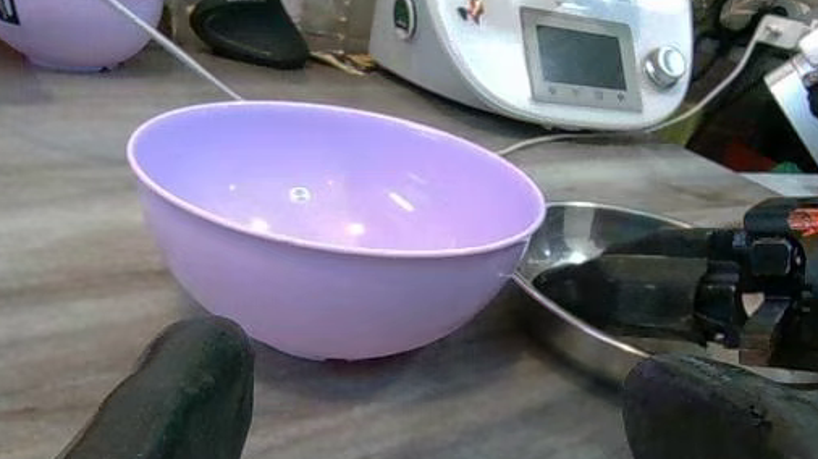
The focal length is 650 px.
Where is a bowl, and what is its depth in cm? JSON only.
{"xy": [333, 220], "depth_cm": 29.0}
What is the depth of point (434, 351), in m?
0.25
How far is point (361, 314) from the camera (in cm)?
18.8
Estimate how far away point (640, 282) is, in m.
0.25
